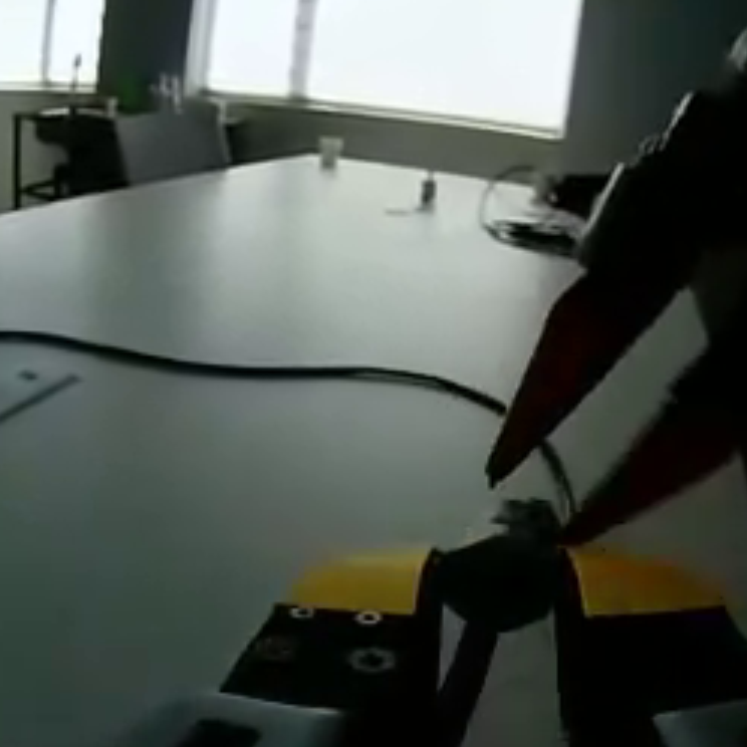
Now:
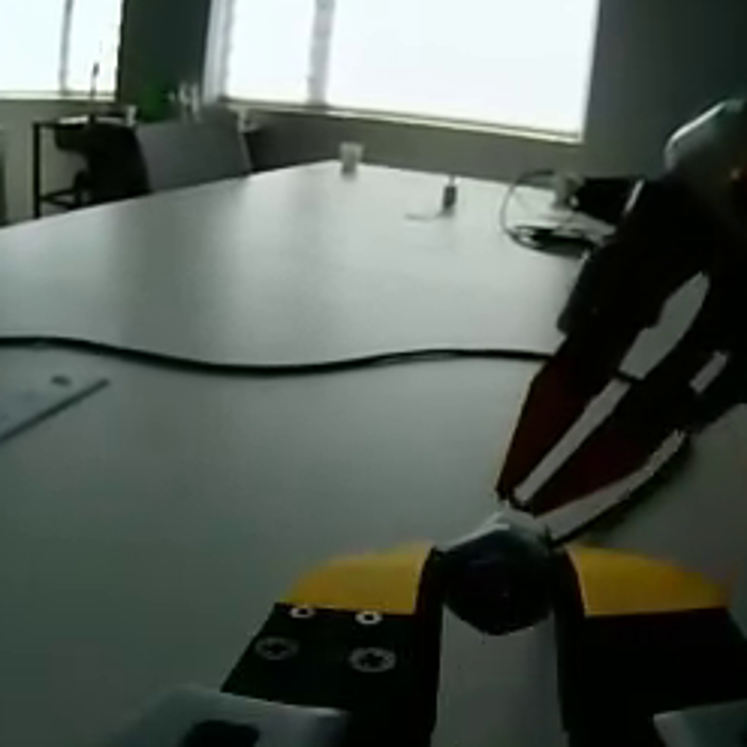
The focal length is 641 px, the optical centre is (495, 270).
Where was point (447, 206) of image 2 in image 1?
[425, 201]
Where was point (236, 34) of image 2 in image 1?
[218, 27]
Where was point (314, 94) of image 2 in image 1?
[295, 88]
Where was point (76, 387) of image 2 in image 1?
[46, 382]
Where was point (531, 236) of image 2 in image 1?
[510, 232]
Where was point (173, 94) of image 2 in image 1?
[154, 86]
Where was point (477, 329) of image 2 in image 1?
[457, 325]
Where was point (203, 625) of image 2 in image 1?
[174, 631]
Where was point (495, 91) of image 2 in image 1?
[477, 87]
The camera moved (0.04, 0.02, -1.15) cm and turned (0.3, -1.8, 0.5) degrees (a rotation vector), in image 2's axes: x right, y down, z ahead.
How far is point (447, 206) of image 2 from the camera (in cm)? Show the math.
In image 1: (425, 201)
Lens distortion: small
Corrected for the turn = (425, 201) rotated by (-0.3, 1.8, -0.5) degrees = (445, 205)
Shift in x = 445 − 447 = -2 px, too small to triangulate
Depth ≈ 151.8 cm
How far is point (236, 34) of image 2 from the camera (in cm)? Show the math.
In image 1: (218, 27)
Lens distortion: too large to triangulate
Depth ≈ 282.2 cm
